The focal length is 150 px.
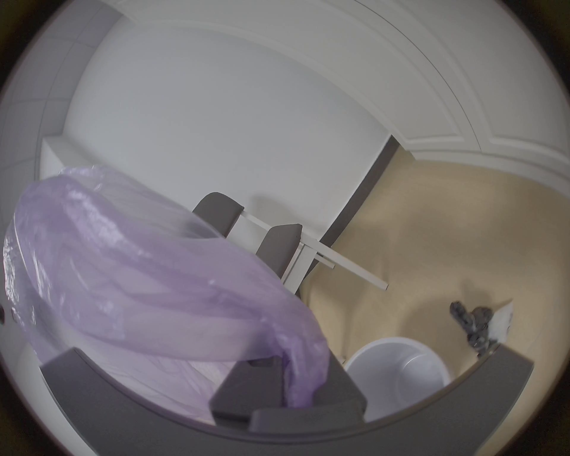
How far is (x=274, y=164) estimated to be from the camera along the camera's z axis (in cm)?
79.7

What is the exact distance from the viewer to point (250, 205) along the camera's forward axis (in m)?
0.870

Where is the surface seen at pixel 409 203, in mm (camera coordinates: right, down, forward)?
(553, -112, 561)

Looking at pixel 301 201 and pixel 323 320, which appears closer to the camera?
pixel 323 320

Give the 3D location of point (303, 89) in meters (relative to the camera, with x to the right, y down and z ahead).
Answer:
(0.099, -0.745, 0.648)

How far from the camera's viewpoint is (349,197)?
0.872 m

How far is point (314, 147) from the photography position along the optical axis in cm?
76.8

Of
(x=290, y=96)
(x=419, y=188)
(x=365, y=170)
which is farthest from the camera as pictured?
(x=365, y=170)

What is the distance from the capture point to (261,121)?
2.331 feet

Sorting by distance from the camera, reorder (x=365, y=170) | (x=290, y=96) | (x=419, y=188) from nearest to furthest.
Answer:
(x=419, y=188) < (x=290, y=96) < (x=365, y=170)

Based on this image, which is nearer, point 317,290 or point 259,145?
point 259,145

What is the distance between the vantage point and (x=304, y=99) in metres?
0.669

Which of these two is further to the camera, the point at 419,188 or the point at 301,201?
the point at 301,201

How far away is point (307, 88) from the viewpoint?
0.645 metres

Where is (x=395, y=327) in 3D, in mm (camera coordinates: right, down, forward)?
(362, 320, 379)

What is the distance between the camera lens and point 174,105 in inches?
24.62

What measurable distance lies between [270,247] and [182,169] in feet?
2.419

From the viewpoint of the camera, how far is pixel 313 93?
656mm

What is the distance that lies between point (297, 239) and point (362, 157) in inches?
29.11

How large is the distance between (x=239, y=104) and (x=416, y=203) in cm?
98.5

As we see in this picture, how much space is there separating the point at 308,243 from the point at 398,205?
53.8cm

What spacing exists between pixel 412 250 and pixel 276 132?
82.8 cm

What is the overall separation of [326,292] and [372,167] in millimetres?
775
